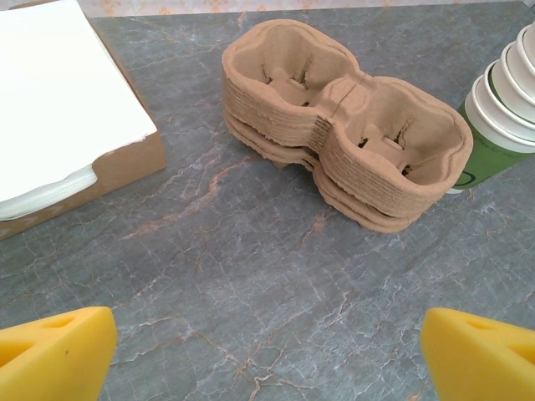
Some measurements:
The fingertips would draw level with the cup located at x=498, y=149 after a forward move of 8.7 in.
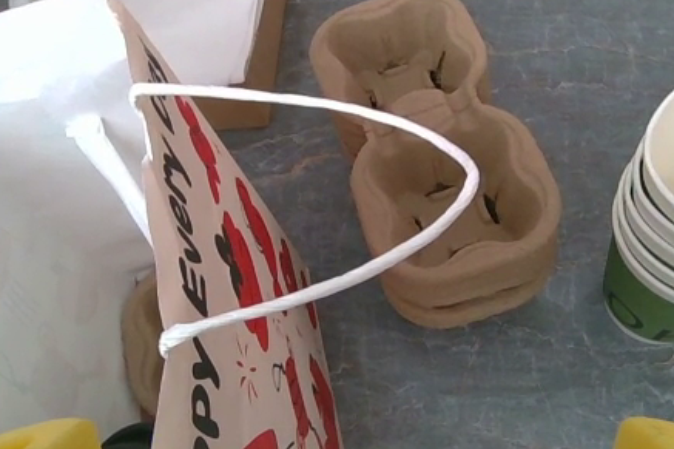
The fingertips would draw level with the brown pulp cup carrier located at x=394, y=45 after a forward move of 14.3 in.
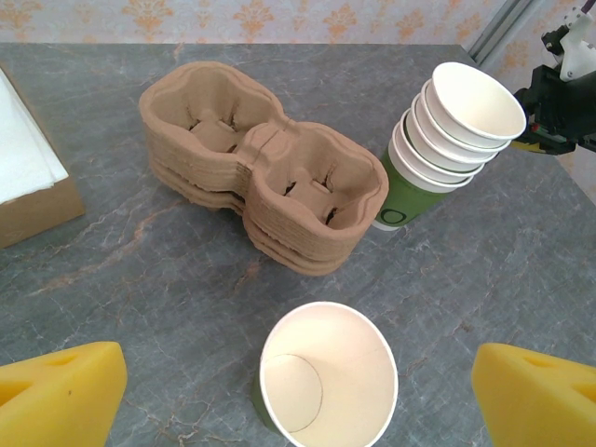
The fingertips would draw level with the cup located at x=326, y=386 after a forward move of 5.7 in.
